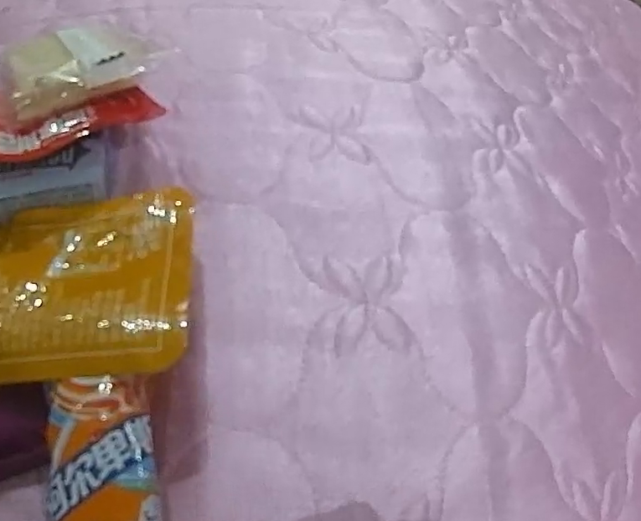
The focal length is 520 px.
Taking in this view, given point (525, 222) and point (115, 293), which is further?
point (525, 222)

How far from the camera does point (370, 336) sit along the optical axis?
14.6cm

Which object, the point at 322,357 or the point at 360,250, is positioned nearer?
the point at 322,357

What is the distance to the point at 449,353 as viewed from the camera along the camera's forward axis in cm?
14.8

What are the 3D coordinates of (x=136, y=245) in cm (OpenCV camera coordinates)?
(-4.8, -0.5, 13.1)

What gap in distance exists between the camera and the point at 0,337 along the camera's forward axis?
10.7 centimetres

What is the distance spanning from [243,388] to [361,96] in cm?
13.4

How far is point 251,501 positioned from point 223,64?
0.172 m

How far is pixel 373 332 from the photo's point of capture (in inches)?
5.77

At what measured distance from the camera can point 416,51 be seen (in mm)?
238

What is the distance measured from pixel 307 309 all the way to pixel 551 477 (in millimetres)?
89

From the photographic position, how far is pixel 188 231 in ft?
0.446

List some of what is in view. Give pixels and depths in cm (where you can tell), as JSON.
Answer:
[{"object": "yellow pouch", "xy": [45, 297], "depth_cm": 11.5}, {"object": "red packet", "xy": [54, 121], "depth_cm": 13.8}, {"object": "clear wafer pack", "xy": [70, 59]}]

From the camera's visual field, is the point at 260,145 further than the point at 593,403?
Yes

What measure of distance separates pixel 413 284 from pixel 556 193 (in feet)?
0.301

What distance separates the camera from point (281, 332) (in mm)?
141

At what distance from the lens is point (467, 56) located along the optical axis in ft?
0.810

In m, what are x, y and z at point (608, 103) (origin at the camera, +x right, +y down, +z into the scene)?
(0.174, -0.104, 0.264)
